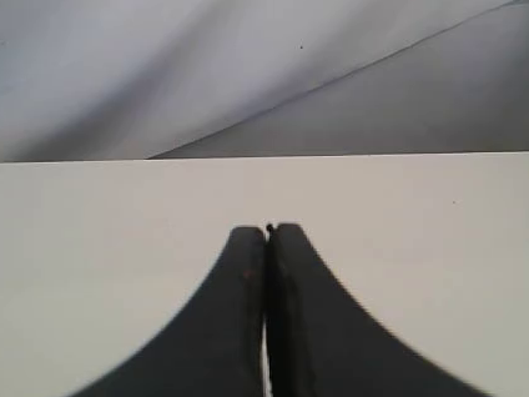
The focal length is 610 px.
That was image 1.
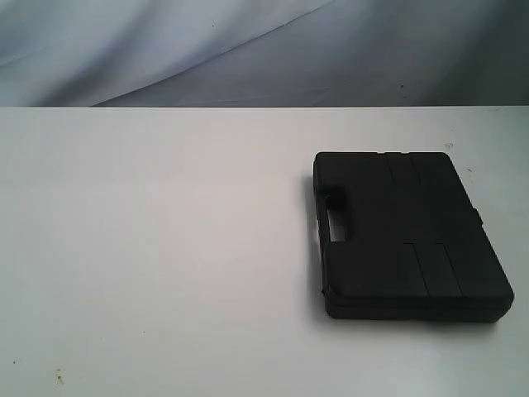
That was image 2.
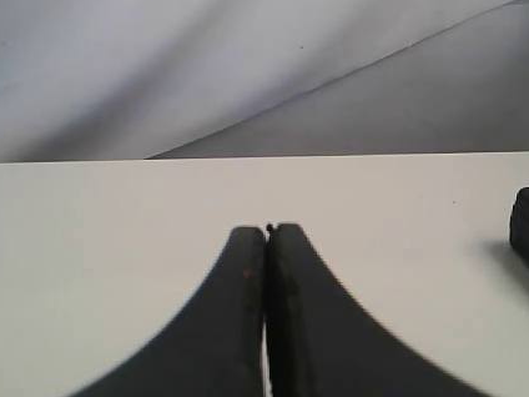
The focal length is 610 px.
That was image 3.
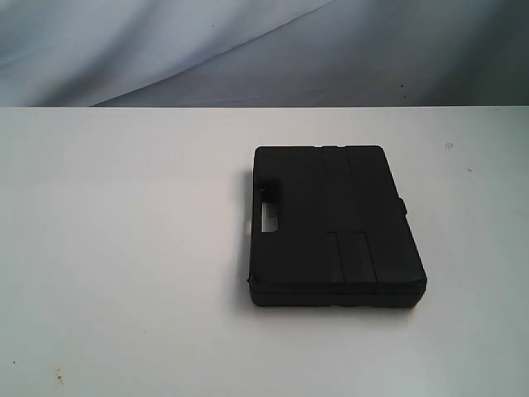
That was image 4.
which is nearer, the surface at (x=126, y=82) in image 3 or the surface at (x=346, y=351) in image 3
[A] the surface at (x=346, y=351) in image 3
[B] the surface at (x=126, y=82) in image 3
A
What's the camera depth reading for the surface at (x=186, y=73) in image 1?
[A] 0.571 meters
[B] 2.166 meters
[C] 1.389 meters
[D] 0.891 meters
D
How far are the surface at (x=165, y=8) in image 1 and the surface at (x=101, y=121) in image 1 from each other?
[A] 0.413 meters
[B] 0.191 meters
B
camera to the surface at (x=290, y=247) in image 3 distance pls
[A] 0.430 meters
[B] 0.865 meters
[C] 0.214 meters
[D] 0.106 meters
D
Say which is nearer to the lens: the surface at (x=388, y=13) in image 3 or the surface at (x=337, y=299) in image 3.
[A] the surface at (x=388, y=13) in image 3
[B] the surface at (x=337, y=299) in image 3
B
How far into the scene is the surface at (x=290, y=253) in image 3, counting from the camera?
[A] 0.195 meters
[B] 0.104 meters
B
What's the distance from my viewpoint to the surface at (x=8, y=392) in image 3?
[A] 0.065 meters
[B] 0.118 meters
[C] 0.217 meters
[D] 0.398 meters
D
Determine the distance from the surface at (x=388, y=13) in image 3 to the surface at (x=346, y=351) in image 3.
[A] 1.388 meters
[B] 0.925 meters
B
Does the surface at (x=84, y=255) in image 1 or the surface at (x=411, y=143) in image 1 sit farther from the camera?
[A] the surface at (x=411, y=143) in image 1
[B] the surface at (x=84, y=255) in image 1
A
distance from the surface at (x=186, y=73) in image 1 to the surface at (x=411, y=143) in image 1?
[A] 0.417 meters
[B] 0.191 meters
A
